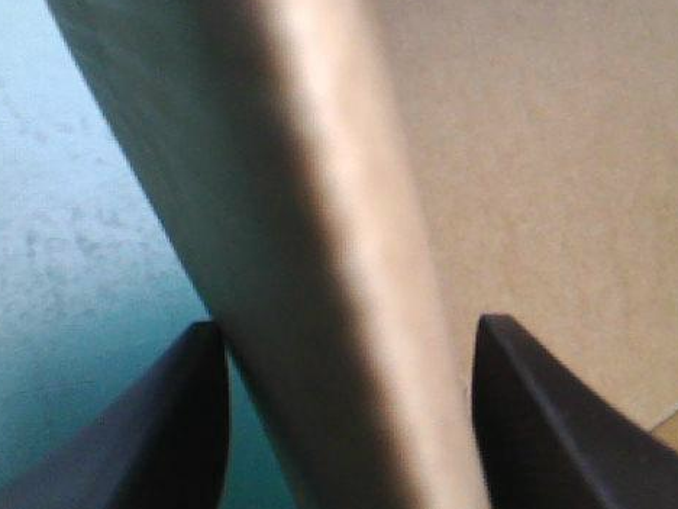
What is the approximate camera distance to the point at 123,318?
11.88 inches

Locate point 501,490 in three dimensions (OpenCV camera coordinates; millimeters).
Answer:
(23, 33, 106)

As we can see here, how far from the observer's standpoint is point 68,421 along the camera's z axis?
28.2 cm

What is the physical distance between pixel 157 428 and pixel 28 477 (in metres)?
0.014

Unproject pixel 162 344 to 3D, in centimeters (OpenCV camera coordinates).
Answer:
(-7.3, 3.7, 30.6)

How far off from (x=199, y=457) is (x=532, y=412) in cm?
4.5

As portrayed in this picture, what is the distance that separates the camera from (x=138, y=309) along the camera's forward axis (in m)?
0.305

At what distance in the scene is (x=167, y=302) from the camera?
312 millimetres

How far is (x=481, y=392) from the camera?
0.371 feet

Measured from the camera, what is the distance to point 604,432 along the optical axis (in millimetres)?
84

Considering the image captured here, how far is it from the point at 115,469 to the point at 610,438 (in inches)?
2.11

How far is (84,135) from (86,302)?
2.91 inches

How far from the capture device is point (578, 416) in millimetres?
87

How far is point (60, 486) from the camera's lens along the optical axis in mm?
74

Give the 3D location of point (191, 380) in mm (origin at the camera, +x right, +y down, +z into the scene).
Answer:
(-20, 17, 98)

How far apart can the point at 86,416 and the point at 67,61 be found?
15.5 cm

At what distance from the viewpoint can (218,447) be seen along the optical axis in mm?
113
